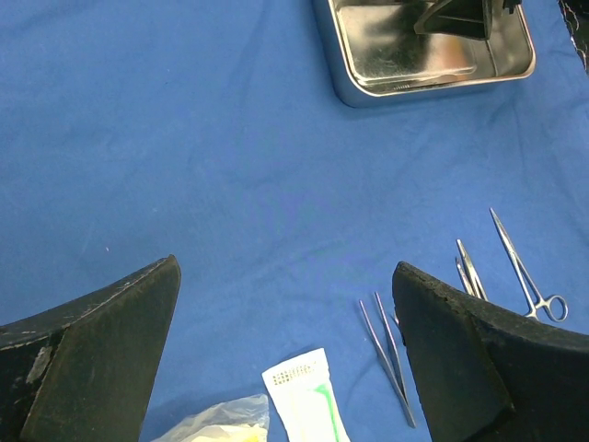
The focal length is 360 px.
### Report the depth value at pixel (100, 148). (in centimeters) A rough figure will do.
about 30 centimeters

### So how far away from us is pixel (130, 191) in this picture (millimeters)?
about 304 millimeters

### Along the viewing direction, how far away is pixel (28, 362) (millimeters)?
about 65 millimeters

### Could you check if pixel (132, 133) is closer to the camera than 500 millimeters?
yes

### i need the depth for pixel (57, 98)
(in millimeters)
about 297 millimeters

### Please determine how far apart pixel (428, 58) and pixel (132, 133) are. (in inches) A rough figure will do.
about 13 inches

